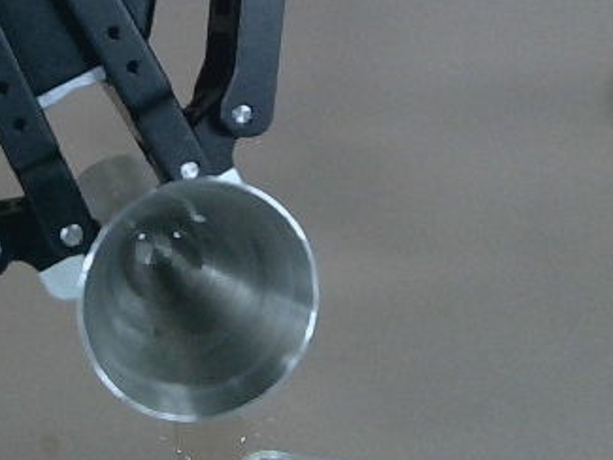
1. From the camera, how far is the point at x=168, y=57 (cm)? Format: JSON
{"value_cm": 41.1}
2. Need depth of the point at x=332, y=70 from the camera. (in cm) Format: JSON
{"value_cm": 42.8}
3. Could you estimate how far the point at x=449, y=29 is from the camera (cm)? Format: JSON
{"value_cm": 44.9}
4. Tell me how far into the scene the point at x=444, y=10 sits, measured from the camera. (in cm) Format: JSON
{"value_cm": 45.2}
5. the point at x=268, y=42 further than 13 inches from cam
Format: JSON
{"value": false}
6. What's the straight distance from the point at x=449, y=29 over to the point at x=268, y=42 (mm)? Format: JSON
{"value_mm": 255}
